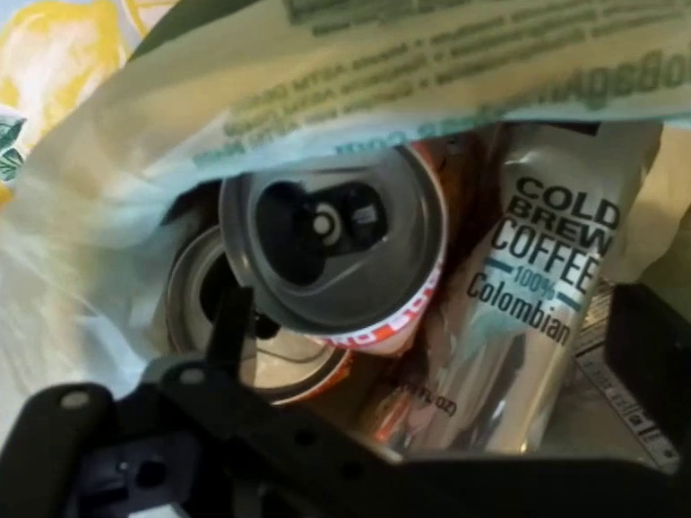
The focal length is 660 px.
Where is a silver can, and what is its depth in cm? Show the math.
Position in the image: (333, 221)
Opposite edges: (235, 274), (445, 243)
Size in pixels = √((445 - 235)² + (274 - 243)²) = 212 px
Real size ≈ 5.0 cm
Depth = focal length · real size / size in pixels = 660 · 5.0 / 212 = 15.6 cm
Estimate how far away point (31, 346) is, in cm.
12.6
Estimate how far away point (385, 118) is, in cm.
10.8
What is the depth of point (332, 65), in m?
0.11
